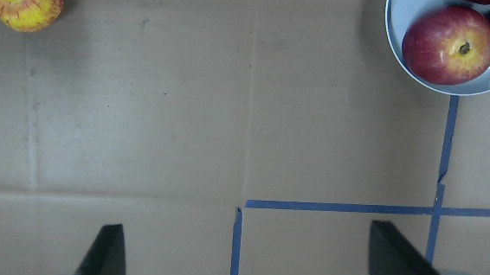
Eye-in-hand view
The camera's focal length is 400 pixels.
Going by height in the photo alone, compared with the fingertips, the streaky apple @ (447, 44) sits higher.
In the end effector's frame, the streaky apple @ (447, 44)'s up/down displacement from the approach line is 7.6 cm up.
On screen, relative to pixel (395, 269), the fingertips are higher.
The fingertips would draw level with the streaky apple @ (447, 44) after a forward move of 22.7 cm.
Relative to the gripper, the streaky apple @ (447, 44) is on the right.
